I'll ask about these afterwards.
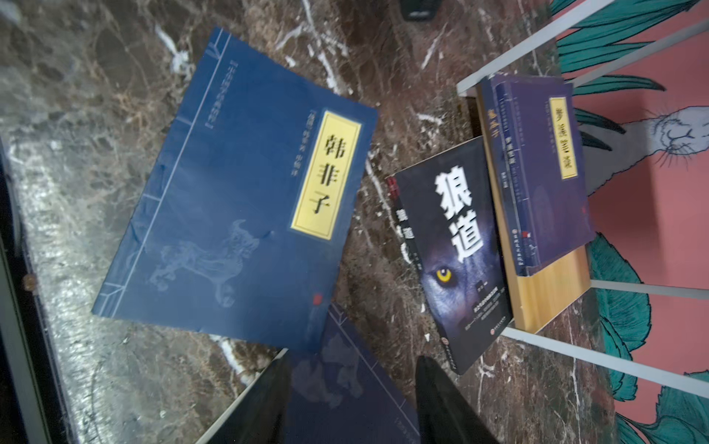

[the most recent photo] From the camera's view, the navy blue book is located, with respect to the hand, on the left.
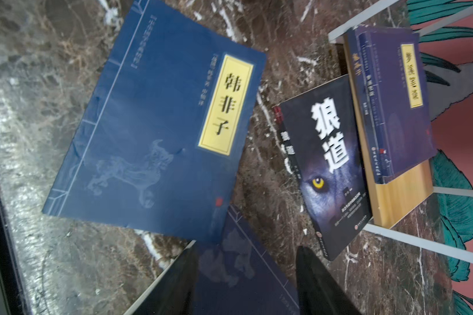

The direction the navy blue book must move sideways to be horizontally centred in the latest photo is right.
